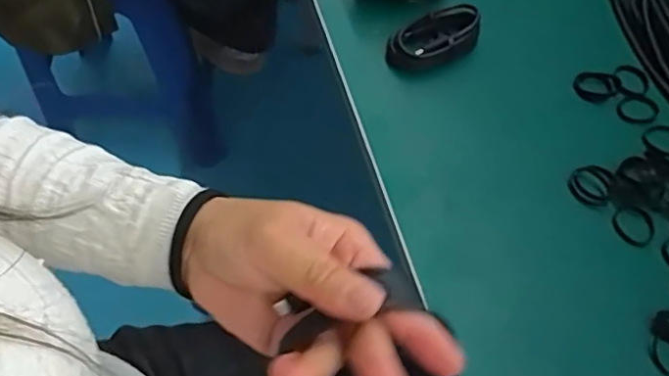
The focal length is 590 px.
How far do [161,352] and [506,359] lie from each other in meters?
0.273

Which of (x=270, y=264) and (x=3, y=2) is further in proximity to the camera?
(x=3, y=2)

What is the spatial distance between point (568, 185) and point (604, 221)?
0.033 m

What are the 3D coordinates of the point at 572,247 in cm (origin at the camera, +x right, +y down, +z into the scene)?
(15.4, 3.9, 39.6)

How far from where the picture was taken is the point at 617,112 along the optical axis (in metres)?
0.446

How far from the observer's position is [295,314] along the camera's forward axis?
26.9 cm

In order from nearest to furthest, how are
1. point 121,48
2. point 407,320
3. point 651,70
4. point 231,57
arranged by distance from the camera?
point 407,320, point 651,70, point 121,48, point 231,57

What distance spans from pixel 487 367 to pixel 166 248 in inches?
8.35

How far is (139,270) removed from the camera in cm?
30.9

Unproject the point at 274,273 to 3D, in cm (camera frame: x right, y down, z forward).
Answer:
(-2.6, 3.7, 25.4)

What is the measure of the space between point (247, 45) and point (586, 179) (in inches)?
31.60

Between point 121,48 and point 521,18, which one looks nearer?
point 521,18

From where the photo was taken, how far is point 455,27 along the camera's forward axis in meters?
0.464

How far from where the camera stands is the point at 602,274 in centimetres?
38.5

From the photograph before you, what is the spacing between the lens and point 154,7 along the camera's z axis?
3.351 ft

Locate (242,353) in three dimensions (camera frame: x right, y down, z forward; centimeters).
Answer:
(-7.9, 14.1, 49.0)

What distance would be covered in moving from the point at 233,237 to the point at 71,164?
0.131m

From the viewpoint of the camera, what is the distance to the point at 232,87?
3.582 feet

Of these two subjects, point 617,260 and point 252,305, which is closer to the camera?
point 252,305

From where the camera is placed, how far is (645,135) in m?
0.434

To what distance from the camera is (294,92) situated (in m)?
1.071

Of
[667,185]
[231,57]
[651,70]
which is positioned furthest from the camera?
[231,57]

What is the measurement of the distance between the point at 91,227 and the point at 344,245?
0.468 ft
